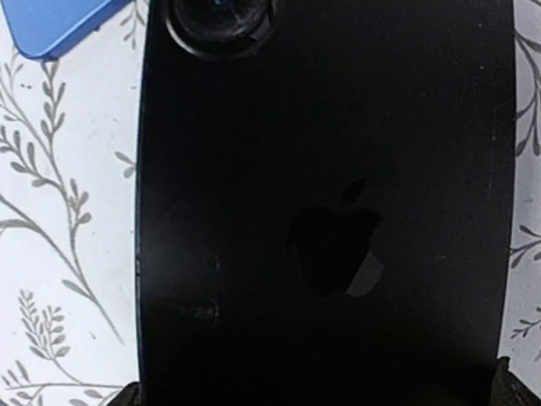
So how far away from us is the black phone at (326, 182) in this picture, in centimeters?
8.1 cm.
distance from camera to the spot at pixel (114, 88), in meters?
0.130 m.
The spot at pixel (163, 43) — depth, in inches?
3.1 in.
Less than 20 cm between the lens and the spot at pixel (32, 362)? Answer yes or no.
Yes.
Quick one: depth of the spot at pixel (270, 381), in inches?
3.3 in.
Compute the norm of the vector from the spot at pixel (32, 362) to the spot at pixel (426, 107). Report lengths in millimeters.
145 mm.
